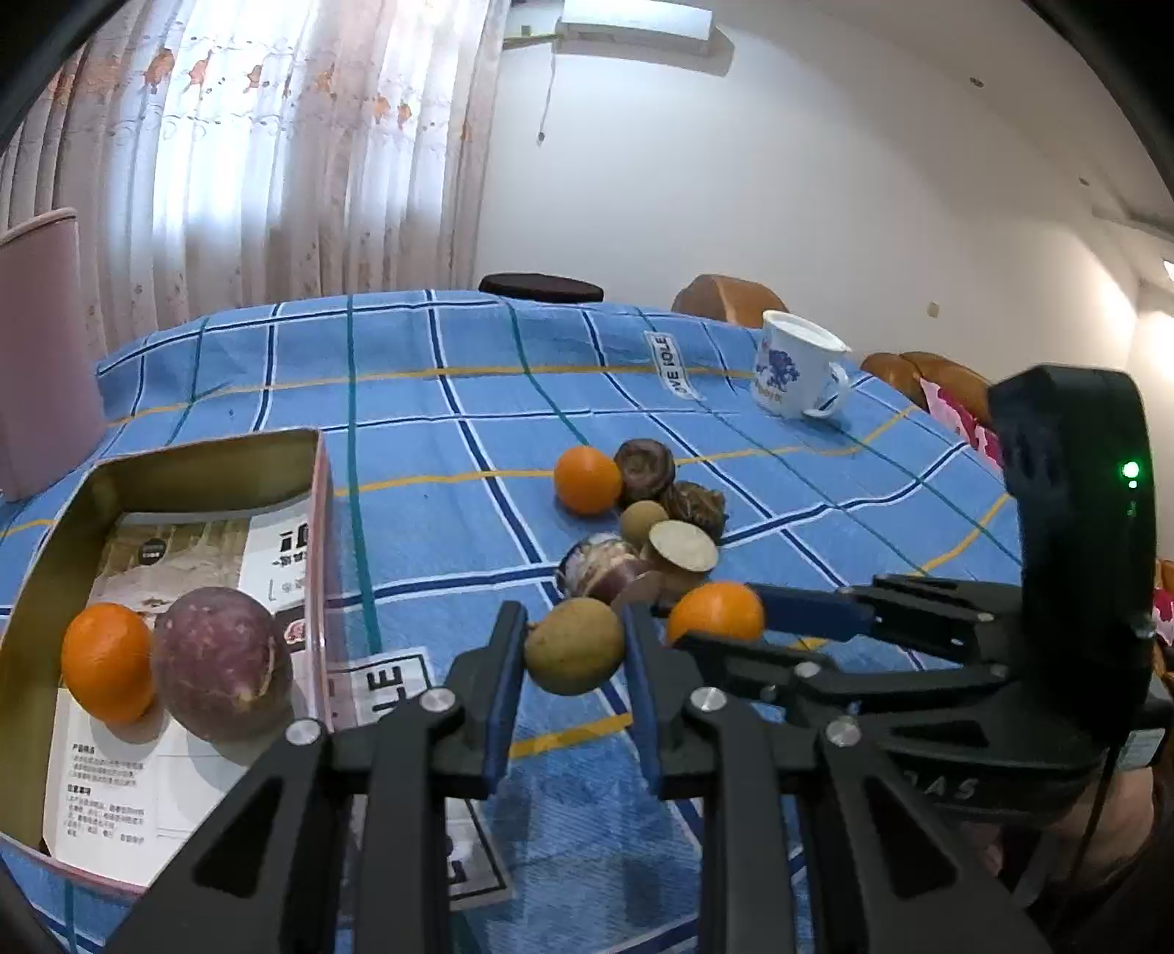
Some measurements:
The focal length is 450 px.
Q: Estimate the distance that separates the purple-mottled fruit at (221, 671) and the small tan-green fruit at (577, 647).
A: 9.9 cm
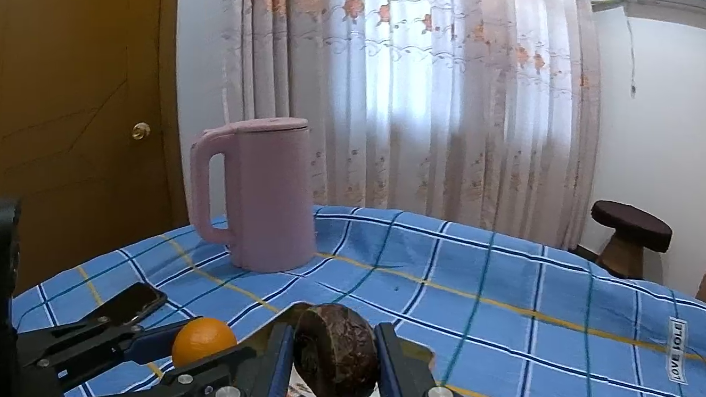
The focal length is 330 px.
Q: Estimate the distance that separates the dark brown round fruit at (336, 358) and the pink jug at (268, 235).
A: 37.7 cm
